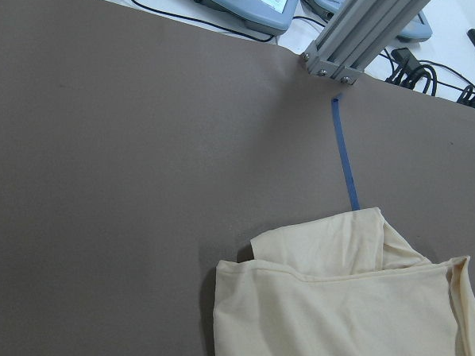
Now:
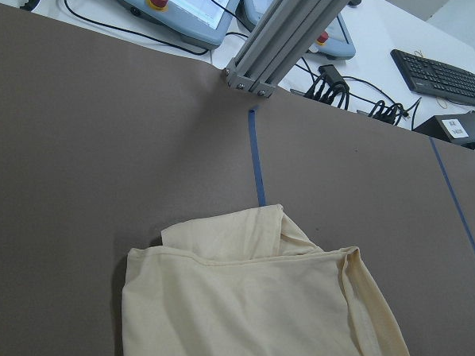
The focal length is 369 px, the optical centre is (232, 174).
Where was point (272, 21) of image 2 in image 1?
out of view
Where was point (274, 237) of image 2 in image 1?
[376, 247]
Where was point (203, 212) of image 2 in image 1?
[292, 217]
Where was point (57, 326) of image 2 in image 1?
[144, 354]
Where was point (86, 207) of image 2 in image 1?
[167, 212]
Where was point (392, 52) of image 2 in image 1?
[469, 31]
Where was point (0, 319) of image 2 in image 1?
[82, 345]
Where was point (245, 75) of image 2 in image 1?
[328, 59]
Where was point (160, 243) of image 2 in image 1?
[252, 255]
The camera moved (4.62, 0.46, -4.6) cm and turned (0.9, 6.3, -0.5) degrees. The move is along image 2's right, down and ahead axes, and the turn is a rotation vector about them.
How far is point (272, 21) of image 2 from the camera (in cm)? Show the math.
Match in image 1: out of view, so can't triangulate
Depth by eye ~ 40.2 cm
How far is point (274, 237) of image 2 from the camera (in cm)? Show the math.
Match in image 1: (376, 247)
Lens distortion: small
With the camera's turn undone = (376, 247) rotated by (-0.9, -6.3, 0.5) degrees = (331, 251)
Parallax in x = 331 - 274 = 57 px
Pixels from centre = 331 - 232 = 99 px
Depth = (focal length * move right - pixels from centre * move ahead) / parallax = (369 * 4.62 - 99 * (-4.6)) / 57 = (1704.78 - (-455.4)) / 57 = 2160.18 / 57 = 37.9 cm
